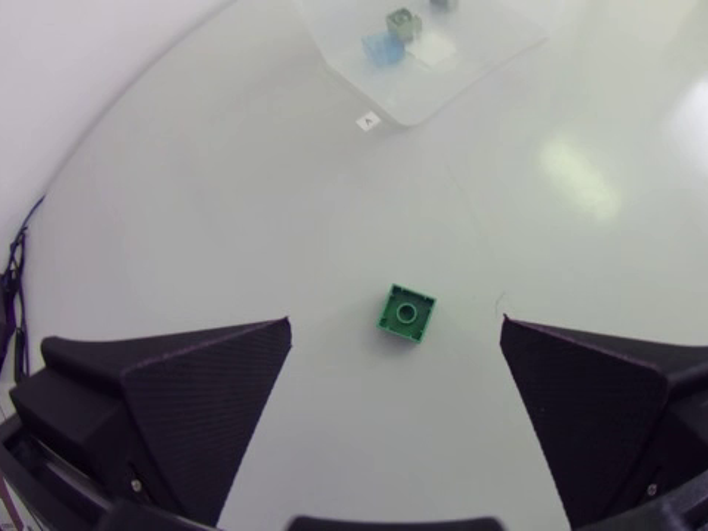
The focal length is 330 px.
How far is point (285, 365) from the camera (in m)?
0.234
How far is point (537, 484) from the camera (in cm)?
18.8
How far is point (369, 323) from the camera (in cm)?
23.8
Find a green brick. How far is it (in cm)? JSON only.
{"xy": [406, 311], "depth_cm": 22.3}
